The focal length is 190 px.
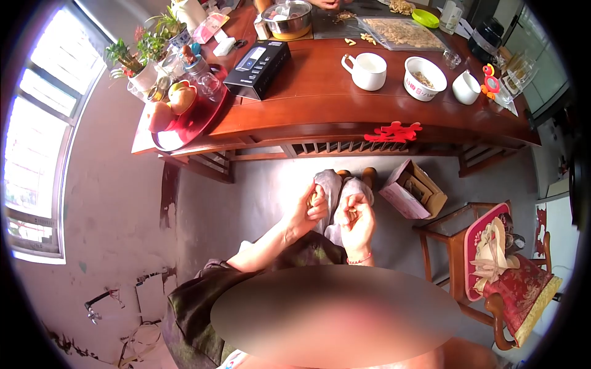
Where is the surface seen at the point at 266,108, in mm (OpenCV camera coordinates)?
(-74, -182, 442)

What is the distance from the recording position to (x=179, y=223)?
1.190 metres

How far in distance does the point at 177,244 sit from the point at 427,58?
1.726 meters

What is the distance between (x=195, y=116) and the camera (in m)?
0.503

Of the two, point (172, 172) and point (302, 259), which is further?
point (172, 172)

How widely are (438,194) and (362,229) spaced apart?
69.9 centimetres

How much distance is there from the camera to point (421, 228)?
90.6cm

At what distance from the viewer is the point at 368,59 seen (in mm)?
341

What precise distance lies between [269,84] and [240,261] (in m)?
0.442

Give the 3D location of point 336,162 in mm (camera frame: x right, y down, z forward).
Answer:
(237, -116, 1099)

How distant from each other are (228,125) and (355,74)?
0.340m

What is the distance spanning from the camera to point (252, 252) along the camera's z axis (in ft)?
1.286

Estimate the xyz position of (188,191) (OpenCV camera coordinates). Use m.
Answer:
(-0.797, 0.067, 1.235)

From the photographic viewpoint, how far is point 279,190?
1128mm

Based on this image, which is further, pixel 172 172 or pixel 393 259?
pixel 172 172

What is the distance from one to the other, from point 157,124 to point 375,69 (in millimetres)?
543

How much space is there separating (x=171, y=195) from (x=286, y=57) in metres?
1.260

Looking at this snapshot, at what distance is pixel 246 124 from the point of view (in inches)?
17.34

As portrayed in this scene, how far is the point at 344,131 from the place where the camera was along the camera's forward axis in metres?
0.652

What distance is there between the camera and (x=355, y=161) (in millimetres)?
1069

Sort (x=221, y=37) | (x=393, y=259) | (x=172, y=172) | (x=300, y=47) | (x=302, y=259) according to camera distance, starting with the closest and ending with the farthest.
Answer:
(x=302, y=259) < (x=300, y=47) < (x=221, y=37) < (x=393, y=259) < (x=172, y=172)

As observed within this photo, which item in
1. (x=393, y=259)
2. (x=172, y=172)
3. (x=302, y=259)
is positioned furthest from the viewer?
(x=172, y=172)
